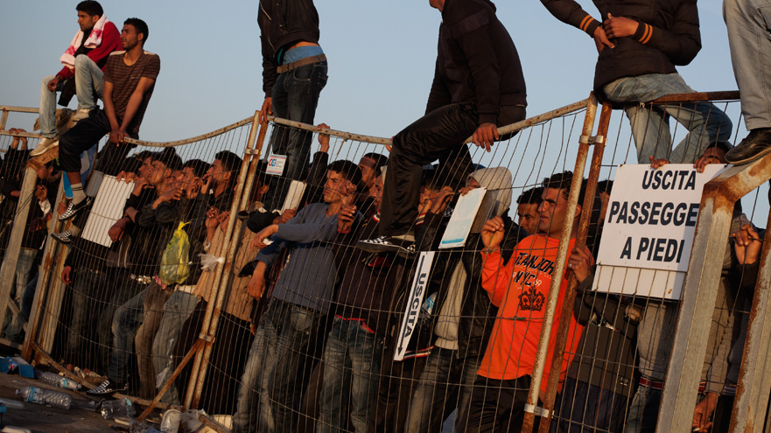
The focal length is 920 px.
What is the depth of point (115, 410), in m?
7.54
